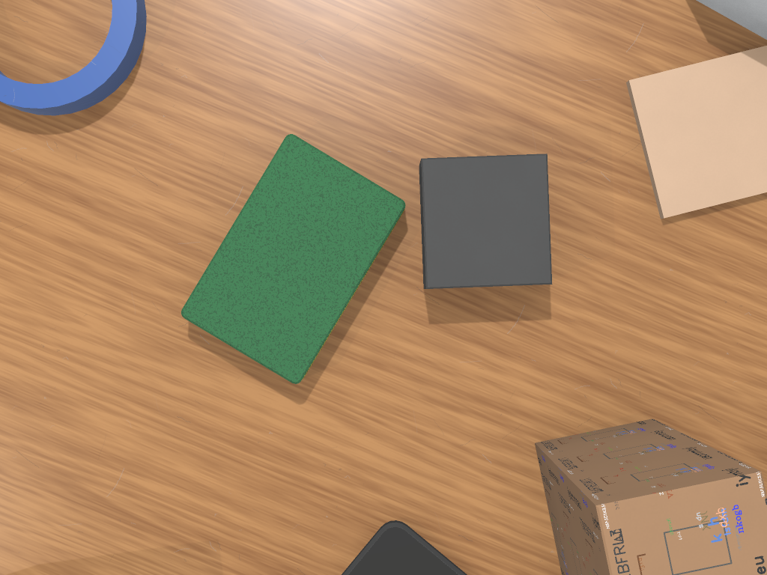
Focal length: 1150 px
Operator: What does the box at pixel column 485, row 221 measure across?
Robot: Around 2.5 inches.
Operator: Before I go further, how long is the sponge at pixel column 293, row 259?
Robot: Around 4.2 inches.
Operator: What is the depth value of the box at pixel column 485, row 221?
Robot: Around 22.4 inches.
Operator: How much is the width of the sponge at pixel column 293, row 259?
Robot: Around 2.8 inches.
